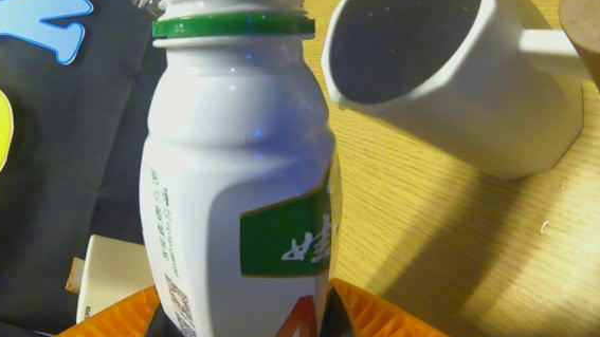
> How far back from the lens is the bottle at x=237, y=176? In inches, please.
Approximately 2.9in.
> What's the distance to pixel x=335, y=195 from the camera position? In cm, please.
Estimated at 9.5cm.
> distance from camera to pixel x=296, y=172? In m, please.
It's roughly 0.080m from the lens.
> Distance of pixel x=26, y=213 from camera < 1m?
yep
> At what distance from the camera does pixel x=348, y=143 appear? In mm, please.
Maybe 262mm.
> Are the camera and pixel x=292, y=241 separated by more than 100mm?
nope
